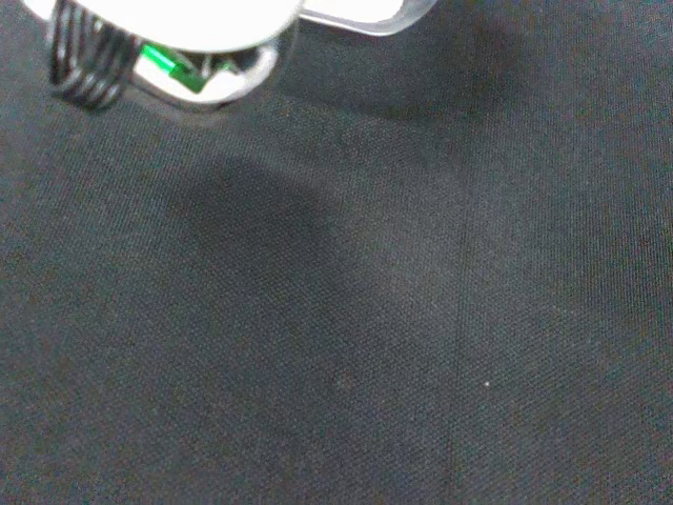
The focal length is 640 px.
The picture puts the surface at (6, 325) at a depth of 11.8 centimeters.
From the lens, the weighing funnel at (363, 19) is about 15.2 centimeters away.
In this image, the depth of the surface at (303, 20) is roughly 15.7 centimeters.
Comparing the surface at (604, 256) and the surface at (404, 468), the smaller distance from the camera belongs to the surface at (404, 468).
